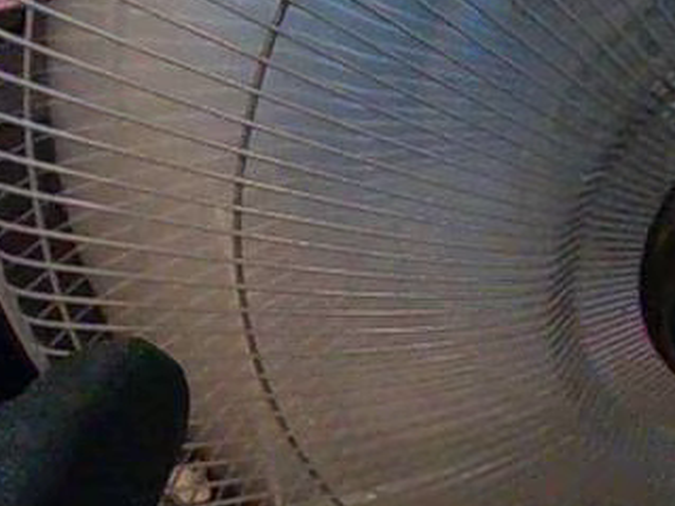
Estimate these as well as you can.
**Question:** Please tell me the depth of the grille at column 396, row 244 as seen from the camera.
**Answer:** 20.0 cm

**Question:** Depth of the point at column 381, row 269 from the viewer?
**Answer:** 20.4 cm

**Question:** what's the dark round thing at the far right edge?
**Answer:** the center hub of the fan

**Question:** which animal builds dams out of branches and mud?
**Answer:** a beaver

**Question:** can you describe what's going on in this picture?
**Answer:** it's a close-up of a fan, with thin metal wires spreading out from a dark center on the right. the blades look like a greyish blur behind the wires, so it's probably spinning. a dark rounded gripper finger pokes in at the lower left.

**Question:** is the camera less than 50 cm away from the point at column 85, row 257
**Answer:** yes

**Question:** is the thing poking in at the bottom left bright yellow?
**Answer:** no, it's black

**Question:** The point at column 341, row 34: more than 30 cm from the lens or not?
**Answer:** no

